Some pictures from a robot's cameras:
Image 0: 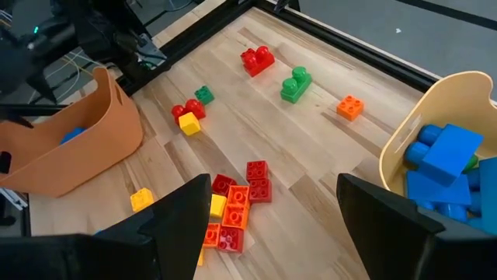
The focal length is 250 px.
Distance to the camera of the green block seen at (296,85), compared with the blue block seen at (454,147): farther.
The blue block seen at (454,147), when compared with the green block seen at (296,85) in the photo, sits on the right.
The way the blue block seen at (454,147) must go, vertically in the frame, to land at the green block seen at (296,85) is up.
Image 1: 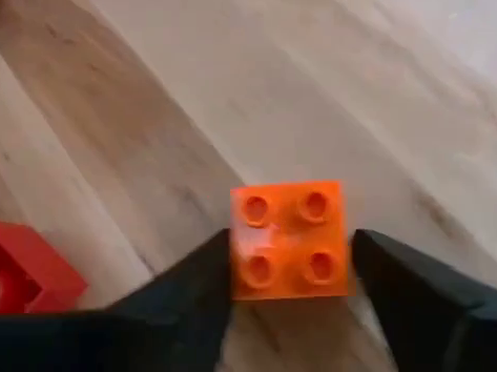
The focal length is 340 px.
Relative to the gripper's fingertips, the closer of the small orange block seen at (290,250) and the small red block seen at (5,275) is the small orange block.
